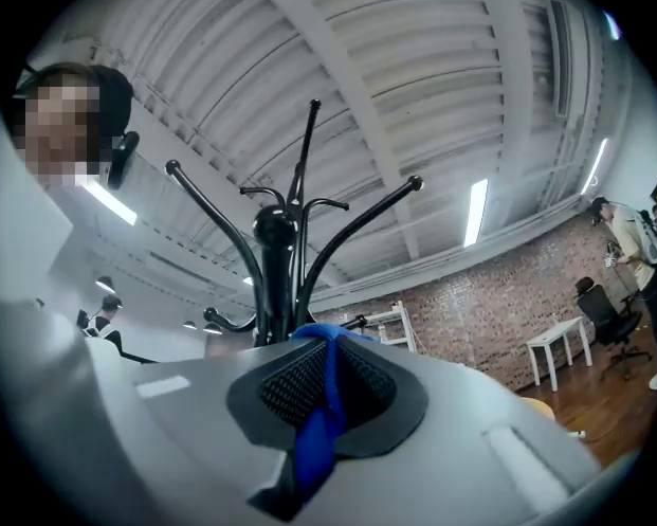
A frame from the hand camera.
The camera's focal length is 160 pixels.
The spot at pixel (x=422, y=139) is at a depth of 1235 mm.
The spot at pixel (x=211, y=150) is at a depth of 1214 mm.
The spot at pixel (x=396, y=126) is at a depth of 1160 mm.
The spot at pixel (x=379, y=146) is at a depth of 1155 mm.
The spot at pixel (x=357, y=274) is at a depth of 3644 mm.
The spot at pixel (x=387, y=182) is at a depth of 1496 mm.
